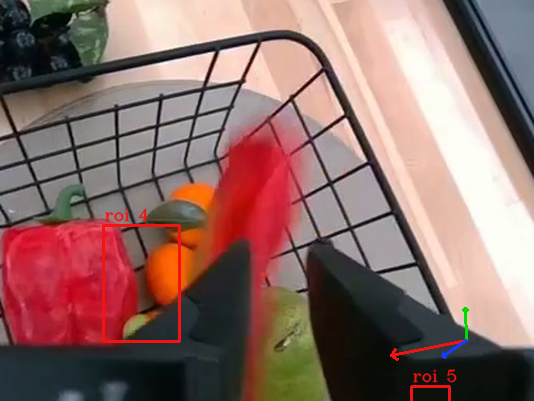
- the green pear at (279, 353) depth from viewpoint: 21.9 centimetres
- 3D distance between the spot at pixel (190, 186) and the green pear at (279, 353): 12.3 centimetres
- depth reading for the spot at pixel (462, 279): 38.8 centimetres
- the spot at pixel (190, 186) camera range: 28.3 centimetres
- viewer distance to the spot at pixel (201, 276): 8.3 centimetres
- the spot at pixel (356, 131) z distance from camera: 23.6 centimetres
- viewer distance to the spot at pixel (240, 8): 38.1 centimetres
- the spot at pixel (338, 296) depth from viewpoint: 8.3 centimetres
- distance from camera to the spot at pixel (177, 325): 6.4 centimetres
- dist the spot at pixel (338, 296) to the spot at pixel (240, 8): 35.8 centimetres
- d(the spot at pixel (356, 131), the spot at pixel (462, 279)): 22.4 centimetres
